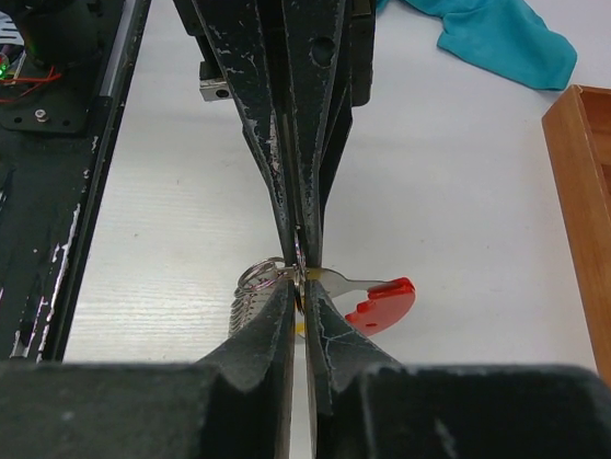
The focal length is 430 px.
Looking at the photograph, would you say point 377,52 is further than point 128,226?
Yes

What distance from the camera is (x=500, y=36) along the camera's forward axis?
0.471 metres

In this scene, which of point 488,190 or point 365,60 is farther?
point 488,190

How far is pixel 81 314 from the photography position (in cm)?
30.6

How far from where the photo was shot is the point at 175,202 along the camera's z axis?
0.354m

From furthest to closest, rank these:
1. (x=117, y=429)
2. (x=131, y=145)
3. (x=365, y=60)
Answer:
1. (x=131, y=145)
2. (x=365, y=60)
3. (x=117, y=429)

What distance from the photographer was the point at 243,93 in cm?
14.2

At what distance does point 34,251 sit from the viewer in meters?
0.321

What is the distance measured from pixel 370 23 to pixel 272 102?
0.052 m

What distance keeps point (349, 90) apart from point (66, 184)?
275mm

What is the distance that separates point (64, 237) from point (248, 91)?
257 millimetres

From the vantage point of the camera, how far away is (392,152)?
397 mm

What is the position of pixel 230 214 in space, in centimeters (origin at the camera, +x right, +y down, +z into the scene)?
(-6.2, -1.3, 35.3)

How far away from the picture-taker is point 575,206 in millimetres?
370

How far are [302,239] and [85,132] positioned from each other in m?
0.299

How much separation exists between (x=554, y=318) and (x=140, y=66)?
43.5cm

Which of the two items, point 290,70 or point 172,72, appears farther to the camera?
point 172,72

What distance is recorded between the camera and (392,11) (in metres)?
0.488

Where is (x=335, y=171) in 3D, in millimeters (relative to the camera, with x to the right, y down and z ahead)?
(13, -26, 192)

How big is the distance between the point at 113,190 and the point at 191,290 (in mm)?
113

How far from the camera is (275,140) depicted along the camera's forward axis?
0.488 feet

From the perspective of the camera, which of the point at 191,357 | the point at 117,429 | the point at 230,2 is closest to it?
the point at 117,429

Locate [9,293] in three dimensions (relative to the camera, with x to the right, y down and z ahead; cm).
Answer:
(-21.4, 4.6, 30.5)
